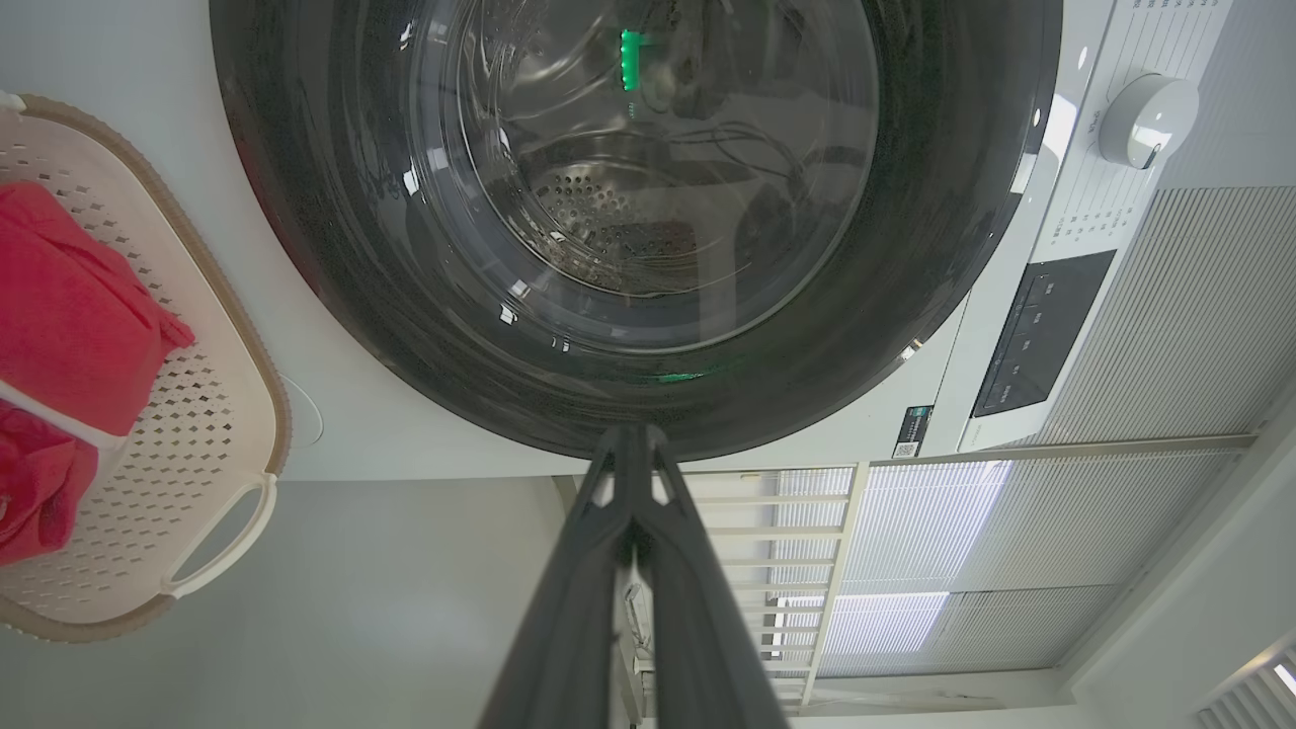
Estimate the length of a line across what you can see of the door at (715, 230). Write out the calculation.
Actual span ≈ 47.3 cm
Opposite edges: (274, 230), (1004, 230)
Span in pixels = 1004 − 274 = 730 px
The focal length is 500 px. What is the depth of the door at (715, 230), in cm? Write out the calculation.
Distance from the camera = focal length × actual span / span in pixels = 500 × 47.3 / 730 = 32.4 cm
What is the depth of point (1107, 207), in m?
0.360
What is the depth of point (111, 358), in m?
0.311
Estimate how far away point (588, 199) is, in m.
0.386
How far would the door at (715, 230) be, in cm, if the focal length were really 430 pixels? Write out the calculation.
Distance from the camera = focal length × actual span / span in pixels = 430 × 47.3 / 730 = 27.9 cm
